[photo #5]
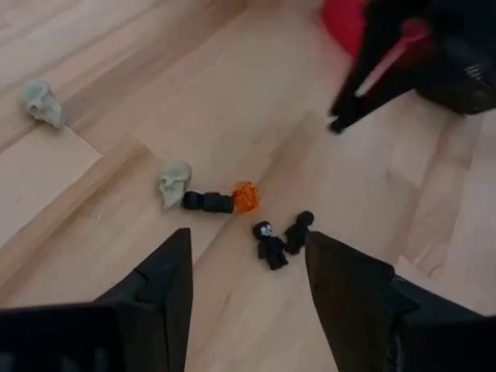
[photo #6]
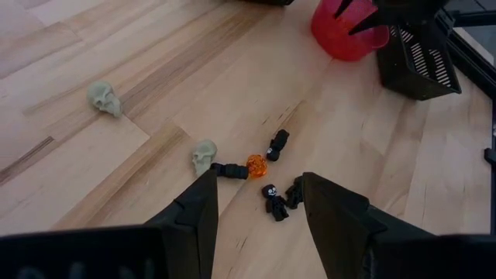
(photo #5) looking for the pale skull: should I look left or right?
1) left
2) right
1

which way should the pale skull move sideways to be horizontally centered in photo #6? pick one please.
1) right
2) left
1

